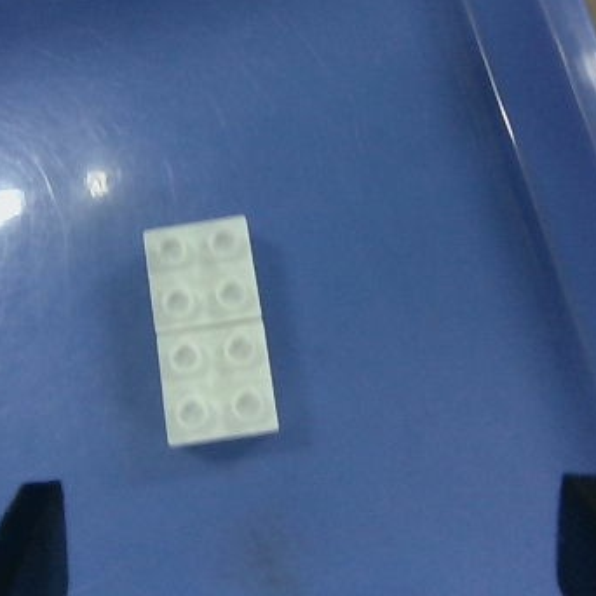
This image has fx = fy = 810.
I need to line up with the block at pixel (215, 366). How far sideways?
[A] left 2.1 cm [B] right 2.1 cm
A
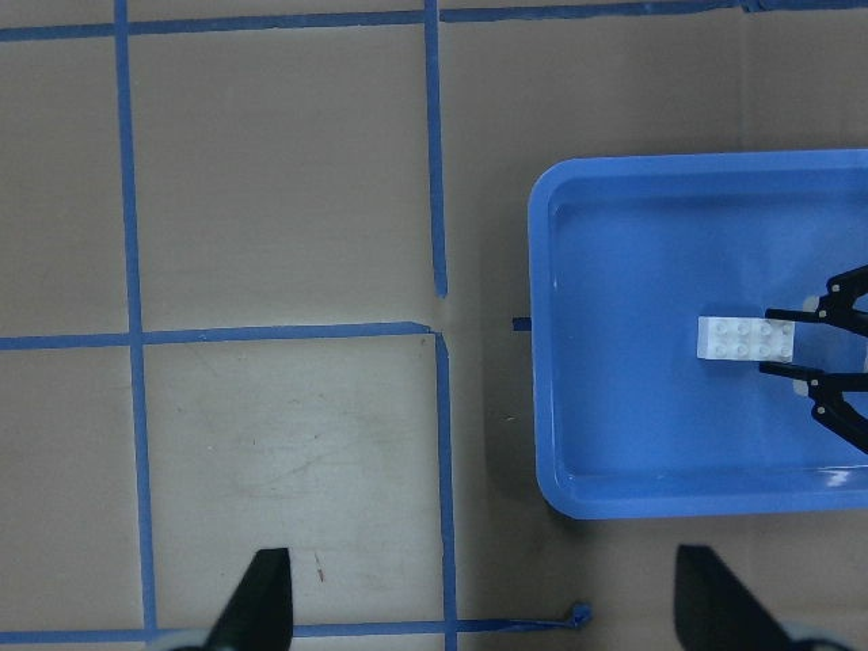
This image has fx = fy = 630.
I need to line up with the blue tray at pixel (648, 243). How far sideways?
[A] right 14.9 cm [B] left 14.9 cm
A
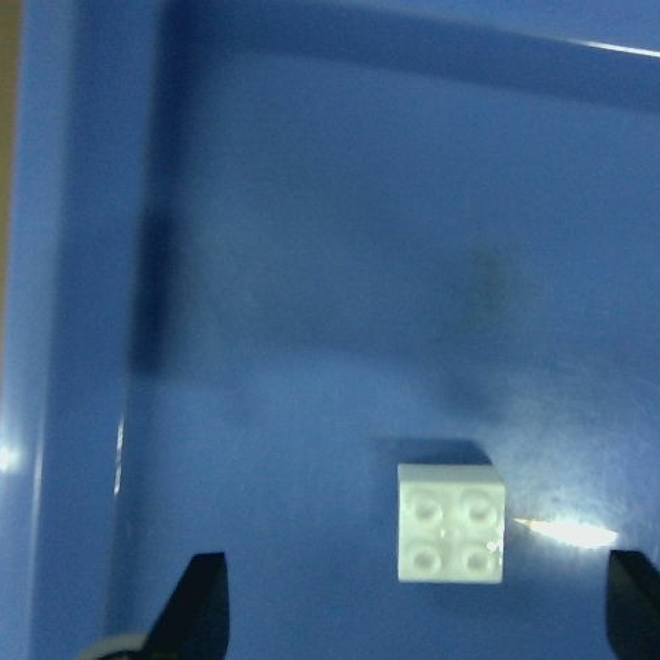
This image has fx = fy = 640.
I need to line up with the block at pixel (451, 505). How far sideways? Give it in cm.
right 1.4 cm
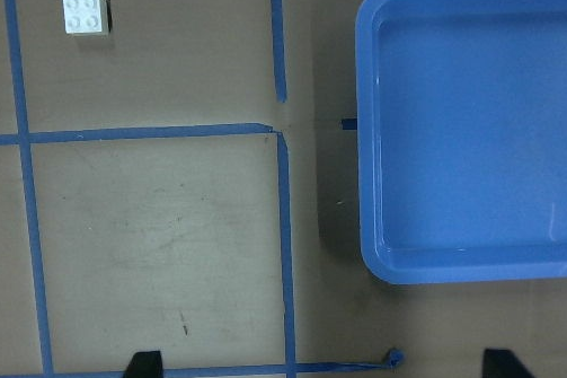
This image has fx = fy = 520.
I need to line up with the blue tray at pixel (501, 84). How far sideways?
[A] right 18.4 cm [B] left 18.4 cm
A
